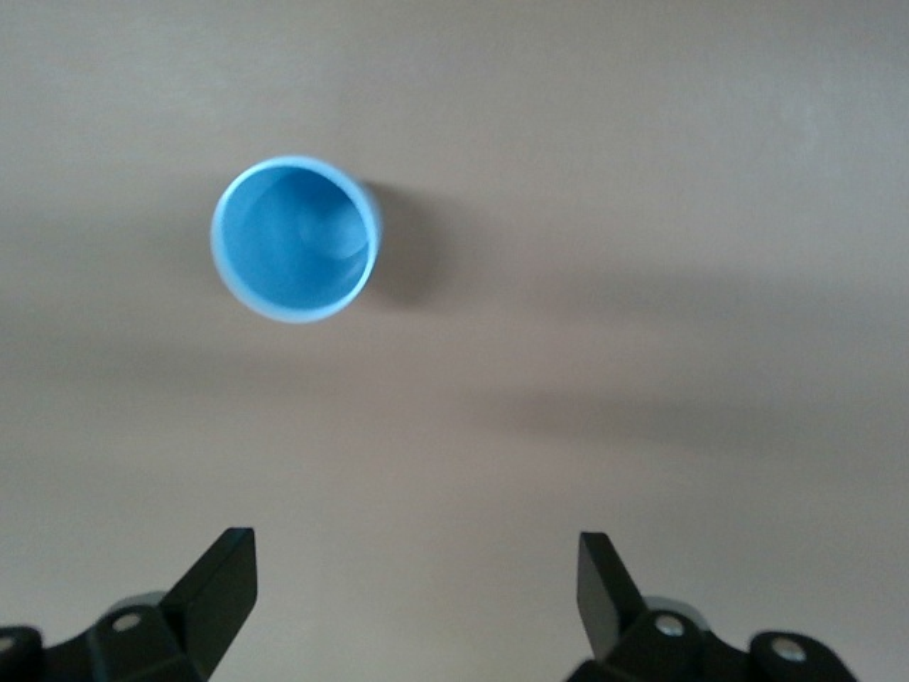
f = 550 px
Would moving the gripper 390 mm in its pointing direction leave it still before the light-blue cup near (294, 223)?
No
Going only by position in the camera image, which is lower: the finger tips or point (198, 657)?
Point (198, 657)
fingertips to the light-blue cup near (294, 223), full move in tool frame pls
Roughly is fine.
Left by 4 in, up by 4 in, forward by 8 in
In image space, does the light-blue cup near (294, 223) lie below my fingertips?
No
